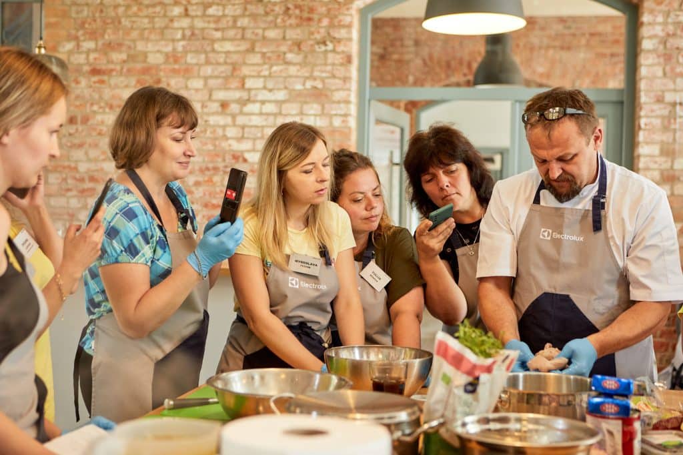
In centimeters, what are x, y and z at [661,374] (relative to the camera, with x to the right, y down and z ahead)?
(173, 79, 414)

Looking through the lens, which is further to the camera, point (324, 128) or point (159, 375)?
point (324, 128)

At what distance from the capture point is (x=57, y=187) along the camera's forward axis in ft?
16.7

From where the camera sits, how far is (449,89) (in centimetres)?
521

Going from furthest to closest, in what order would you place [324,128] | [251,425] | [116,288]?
1. [324,128]
2. [116,288]
3. [251,425]

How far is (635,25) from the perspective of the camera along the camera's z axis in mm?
4891

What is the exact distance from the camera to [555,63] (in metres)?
7.81

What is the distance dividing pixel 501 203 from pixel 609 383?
1.02 m

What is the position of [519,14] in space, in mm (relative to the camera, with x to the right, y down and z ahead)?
(767, -916, 3297)

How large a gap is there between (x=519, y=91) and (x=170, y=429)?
14.4 ft

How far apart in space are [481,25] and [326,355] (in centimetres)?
242

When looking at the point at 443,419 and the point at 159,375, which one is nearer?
the point at 443,419

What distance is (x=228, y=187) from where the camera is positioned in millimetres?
2191

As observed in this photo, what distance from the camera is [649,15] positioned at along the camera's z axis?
4.70 meters

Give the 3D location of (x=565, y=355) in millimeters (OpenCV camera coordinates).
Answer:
(599, 342, 2045)

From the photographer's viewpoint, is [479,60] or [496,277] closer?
[496,277]

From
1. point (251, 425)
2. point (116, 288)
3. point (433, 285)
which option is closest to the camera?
point (251, 425)

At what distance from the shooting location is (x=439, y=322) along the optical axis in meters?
4.84

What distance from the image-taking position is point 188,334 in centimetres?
237

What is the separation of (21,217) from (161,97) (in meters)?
0.55

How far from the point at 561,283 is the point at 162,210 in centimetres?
125

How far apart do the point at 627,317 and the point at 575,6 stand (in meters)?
5.81

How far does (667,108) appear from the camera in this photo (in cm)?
468
